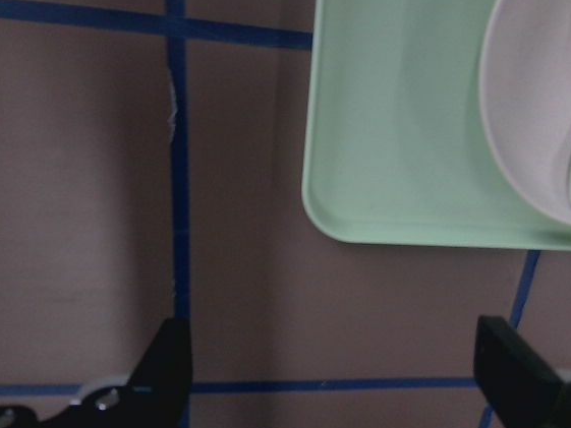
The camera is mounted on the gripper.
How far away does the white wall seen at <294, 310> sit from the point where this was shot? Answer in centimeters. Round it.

not visible

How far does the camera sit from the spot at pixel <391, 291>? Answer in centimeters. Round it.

32 cm

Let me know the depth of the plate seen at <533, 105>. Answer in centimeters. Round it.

29 cm

